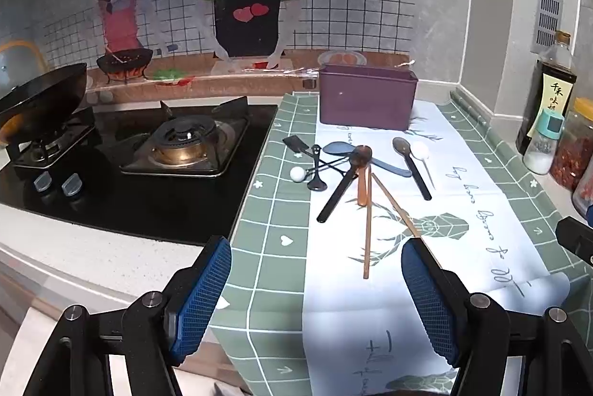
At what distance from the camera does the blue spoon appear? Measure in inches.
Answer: 18.9 in
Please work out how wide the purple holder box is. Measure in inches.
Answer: 7.1 in
